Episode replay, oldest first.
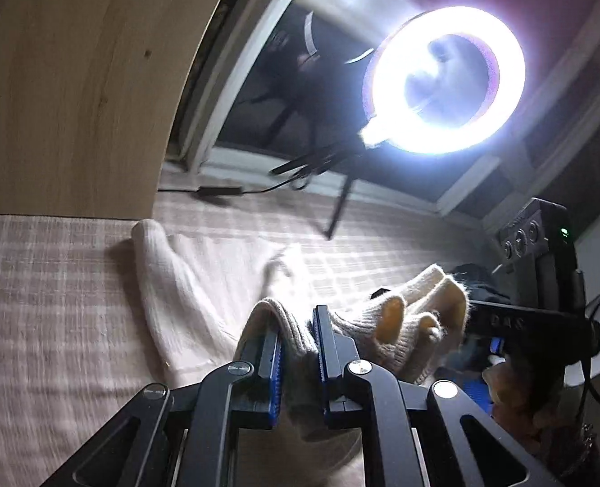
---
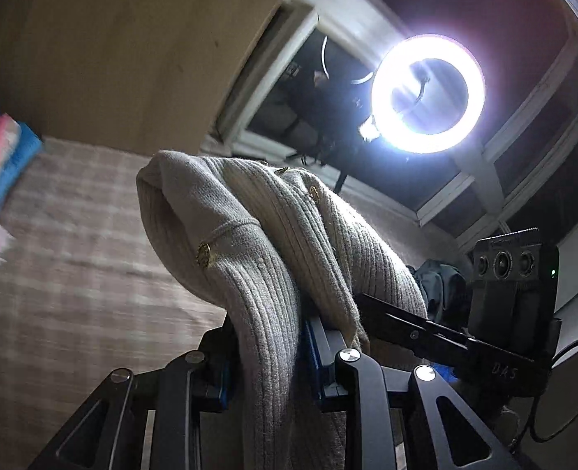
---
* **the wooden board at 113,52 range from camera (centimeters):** 20.4
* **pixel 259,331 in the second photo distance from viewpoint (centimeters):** 7.7
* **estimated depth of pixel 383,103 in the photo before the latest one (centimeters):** 35.4
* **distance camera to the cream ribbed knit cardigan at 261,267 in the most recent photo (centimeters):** 9.1
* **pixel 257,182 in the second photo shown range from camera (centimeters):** 10.8
